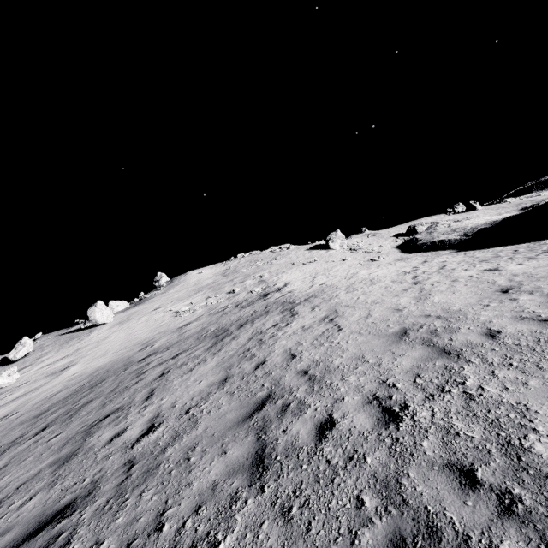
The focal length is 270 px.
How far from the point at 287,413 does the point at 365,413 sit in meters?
1.54

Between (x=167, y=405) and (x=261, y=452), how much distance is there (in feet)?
14.9

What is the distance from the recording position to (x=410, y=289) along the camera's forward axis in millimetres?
12297

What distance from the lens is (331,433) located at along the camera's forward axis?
14.0ft

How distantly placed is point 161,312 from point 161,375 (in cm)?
1832

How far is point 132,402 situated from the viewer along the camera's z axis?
8.98 metres

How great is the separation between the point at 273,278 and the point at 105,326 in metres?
18.0

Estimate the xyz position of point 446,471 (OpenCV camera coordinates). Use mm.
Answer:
(1868, 2137, 2967)

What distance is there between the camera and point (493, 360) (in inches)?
188

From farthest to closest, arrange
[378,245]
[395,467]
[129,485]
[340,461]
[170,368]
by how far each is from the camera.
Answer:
[378,245] → [170,368] → [129,485] → [340,461] → [395,467]

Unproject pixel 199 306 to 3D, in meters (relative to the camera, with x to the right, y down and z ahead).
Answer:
(-7.22, 3.21, 26.72)

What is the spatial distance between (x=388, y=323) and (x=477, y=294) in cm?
322

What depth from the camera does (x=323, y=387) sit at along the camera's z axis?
574cm

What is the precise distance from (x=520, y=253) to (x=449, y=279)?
9.07m

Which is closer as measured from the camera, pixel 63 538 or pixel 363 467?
pixel 363 467

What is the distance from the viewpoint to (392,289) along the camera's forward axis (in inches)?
521

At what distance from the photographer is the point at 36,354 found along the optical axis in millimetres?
24234

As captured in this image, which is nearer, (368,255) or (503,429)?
(503,429)

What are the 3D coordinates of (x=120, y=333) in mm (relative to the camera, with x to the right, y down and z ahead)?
(-13384, 5182, 23859)

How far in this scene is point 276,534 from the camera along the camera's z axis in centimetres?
300

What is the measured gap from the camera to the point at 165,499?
4.17 m

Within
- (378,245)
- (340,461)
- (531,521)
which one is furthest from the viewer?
(378,245)

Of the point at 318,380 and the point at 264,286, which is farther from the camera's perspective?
the point at 264,286
